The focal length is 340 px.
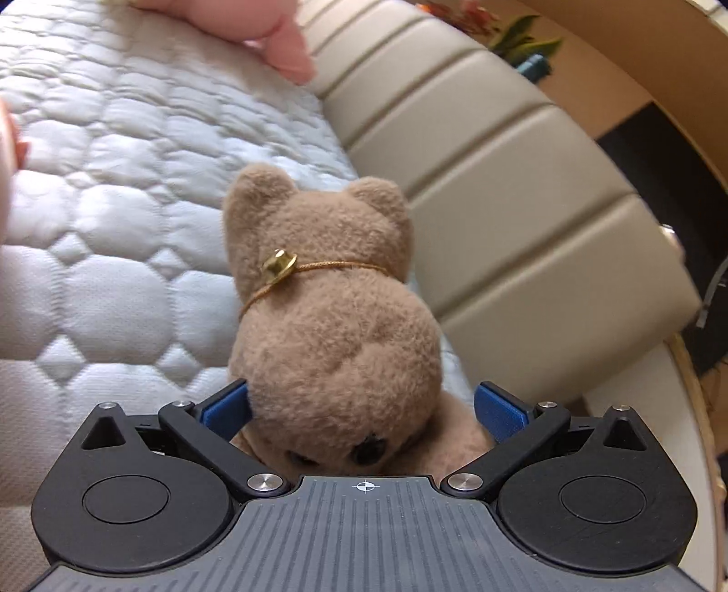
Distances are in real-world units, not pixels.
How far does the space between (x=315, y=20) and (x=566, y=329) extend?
1.036 m

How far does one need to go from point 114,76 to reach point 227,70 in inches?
9.30

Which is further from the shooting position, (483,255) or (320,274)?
(483,255)

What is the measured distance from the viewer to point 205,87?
1.146 ft

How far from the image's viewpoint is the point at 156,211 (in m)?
0.208

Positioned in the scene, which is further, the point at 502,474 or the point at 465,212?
the point at 465,212

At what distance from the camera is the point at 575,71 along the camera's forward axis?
775 mm

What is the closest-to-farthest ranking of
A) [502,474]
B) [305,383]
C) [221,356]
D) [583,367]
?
[502,474], [305,383], [221,356], [583,367]

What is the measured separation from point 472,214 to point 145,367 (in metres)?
0.438

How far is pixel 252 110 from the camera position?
0.402m

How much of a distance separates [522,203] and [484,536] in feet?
1.489

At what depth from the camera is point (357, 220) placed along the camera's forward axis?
0.525 feet

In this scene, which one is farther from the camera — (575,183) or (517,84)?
(517,84)

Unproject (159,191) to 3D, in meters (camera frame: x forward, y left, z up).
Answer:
(0.219, 0.159, 0.084)

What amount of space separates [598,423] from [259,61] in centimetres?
77.2

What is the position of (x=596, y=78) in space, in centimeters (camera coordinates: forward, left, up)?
(73.8, -76.0, 72.8)

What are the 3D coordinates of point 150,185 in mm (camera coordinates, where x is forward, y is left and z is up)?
(215, 166, 89)

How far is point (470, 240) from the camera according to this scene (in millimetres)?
456

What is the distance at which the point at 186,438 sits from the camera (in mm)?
73

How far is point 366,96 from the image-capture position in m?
0.595

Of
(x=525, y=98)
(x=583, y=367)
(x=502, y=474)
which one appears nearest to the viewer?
(x=502, y=474)

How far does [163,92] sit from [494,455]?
0.432m

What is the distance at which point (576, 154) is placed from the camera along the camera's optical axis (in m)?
0.376
